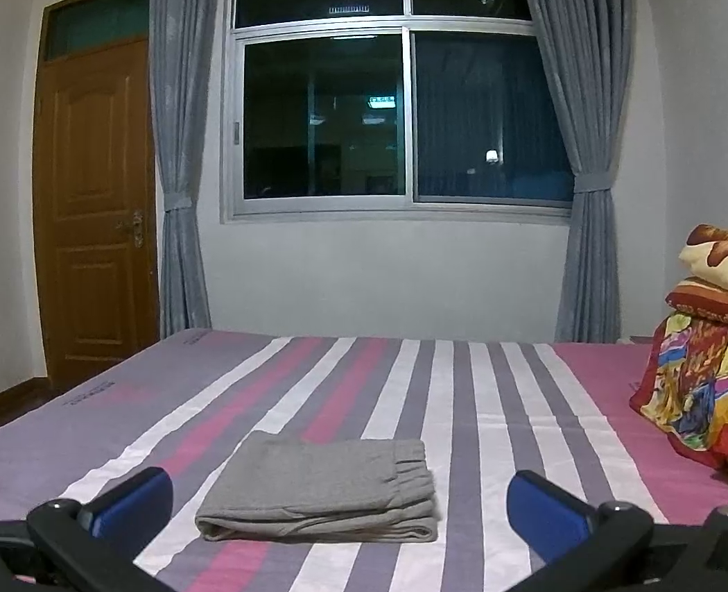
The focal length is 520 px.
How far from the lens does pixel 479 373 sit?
129.5 centimetres

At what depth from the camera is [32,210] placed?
8.425 feet

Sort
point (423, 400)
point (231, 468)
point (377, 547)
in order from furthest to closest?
point (423, 400) → point (231, 468) → point (377, 547)

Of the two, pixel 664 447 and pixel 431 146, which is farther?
pixel 431 146

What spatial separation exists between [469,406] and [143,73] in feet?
7.823

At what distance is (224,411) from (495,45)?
7.053ft

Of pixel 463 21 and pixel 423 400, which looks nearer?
pixel 423 400

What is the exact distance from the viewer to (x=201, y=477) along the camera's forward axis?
0.756m

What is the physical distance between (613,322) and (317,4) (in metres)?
2.117

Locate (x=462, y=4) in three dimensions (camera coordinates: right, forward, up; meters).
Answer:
(0.495, 2.275, 1.466)

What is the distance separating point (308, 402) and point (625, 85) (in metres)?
2.122

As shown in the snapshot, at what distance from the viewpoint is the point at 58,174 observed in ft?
8.280

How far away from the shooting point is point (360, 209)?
2.445 meters

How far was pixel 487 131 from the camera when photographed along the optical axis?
2.348 meters

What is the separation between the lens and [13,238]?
252.4 centimetres

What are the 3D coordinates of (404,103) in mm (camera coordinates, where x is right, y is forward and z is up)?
(197, 2383, 928)

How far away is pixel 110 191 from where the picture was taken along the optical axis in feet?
8.209

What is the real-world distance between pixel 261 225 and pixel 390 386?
4.875 feet

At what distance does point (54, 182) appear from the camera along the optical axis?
253.4 centimetres

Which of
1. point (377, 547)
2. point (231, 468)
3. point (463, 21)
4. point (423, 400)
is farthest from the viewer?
point (463, 21)

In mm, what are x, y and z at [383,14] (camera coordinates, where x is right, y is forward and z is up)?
(107, 2328, 1414)

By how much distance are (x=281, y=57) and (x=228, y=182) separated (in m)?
0.695

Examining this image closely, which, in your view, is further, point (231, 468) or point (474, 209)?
point (474, 209)
